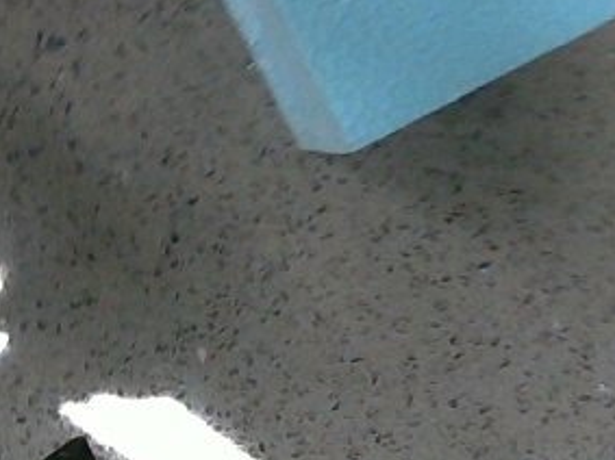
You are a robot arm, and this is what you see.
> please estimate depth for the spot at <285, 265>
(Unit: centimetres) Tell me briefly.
It's about 21.7 centimetres away.
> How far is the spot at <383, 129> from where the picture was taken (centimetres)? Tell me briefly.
I'd estimate 15.6 centimetres.
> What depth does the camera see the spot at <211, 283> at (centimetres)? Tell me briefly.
The camera is 21.4 centimetres from the spot at <211, 283>.
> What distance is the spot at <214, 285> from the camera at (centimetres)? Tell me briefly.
21.4 centimetres or so.
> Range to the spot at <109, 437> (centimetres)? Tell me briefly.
About 21.1 centimetres from the camera.
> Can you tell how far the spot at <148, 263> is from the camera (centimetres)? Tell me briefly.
It's roughly 21.0 centimetres from the lens.
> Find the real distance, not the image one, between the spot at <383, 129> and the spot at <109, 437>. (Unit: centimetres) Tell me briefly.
Somewhere around 10.7 centimetres.
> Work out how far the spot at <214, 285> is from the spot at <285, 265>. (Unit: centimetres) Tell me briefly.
I get 1.8 centimetres.
